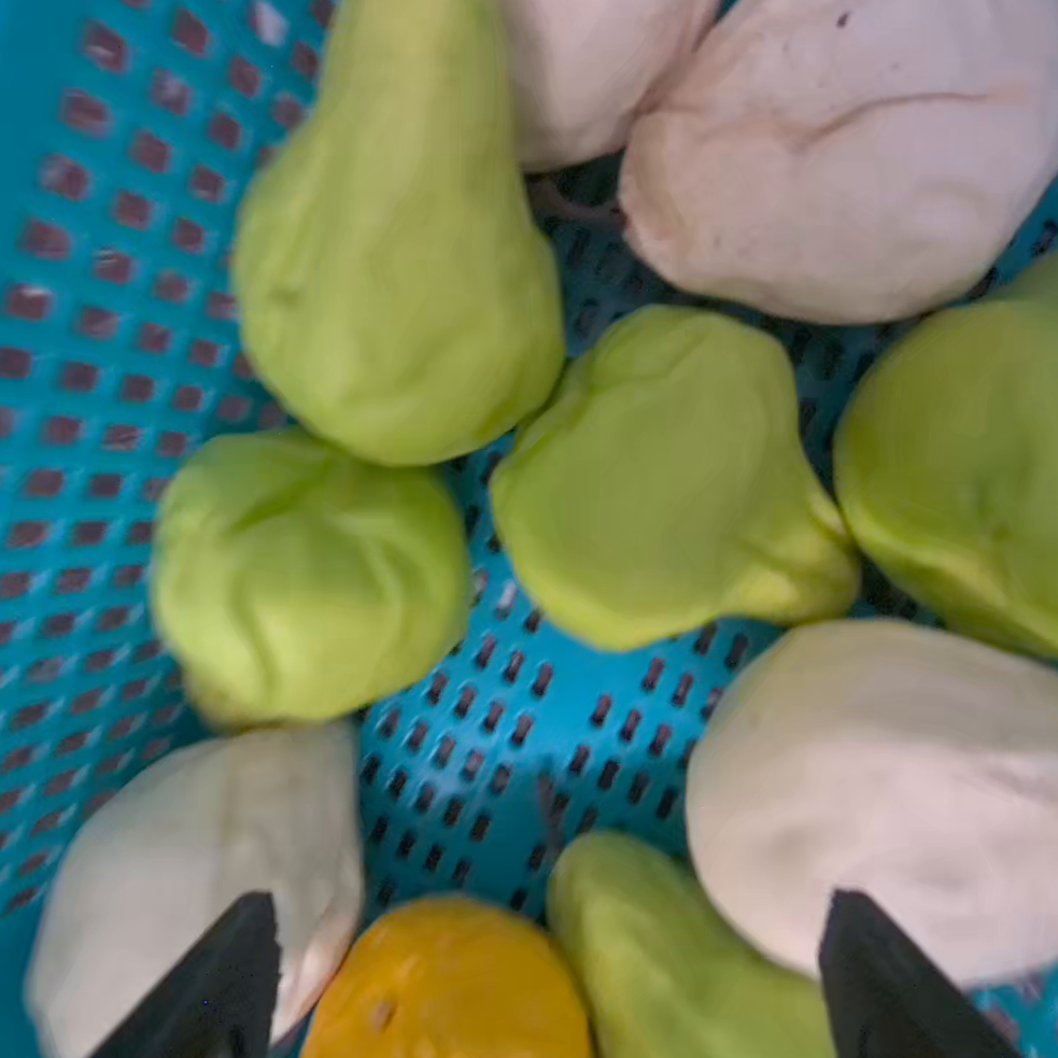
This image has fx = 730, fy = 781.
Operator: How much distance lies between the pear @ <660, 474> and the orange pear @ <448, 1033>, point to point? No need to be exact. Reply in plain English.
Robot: Straight line: 13 centimetres.
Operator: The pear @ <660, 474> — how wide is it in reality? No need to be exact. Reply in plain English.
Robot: Around 7 centimetres across.
